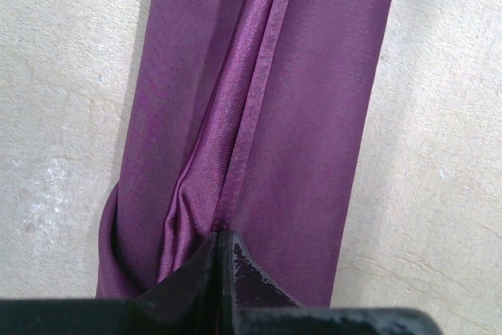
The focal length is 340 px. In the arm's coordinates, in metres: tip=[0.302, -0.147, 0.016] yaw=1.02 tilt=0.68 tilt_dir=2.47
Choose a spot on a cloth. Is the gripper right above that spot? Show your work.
Cloth: at (259, 58)
Going straight down, the gripper lands at: (224, 233)
Offset right in the image: about 0.014 m
Offset up in the image: about 0.076 m
Image right, in the arm's axes = (cos(yaw), sin(yaw)) = (cos(1.02), sin(1.02)) = (0.523, 0.852)
Image up, in the arm's axes = (-sin(yaw), cos(yaw)) = (-0.852, 0.523)
Move = offset right * image right + offset up * image up = 0.014 * (0.523, 0.852) + 0.076 * (-0.852, 0.523) = (-0.057, 0.052) m
New position = tip + move = (0.302, -0.147) + (-0.057, 0.052) = (0.245, -0.095) m
Length of the move = sqrt((-0.057)^2 + 0.052^2) = 0.077 m
Lined up (within 0.02 m)? 0.077 >= 0.02, so no
